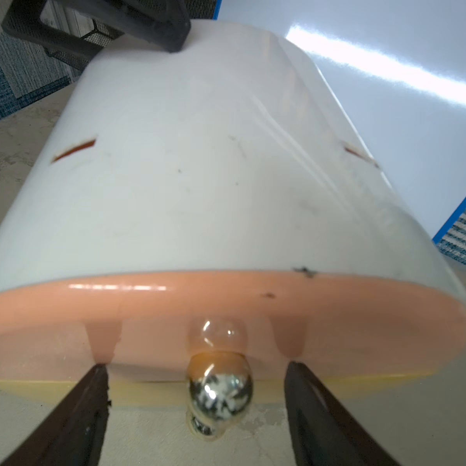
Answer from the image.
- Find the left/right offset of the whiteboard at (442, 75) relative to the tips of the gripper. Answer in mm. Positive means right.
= +203
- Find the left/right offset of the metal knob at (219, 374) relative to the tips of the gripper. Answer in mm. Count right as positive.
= +6
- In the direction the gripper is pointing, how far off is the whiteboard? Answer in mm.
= 190
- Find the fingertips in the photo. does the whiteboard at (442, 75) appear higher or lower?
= higher
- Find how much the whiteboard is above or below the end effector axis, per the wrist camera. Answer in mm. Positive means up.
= +99
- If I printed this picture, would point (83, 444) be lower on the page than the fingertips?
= yes
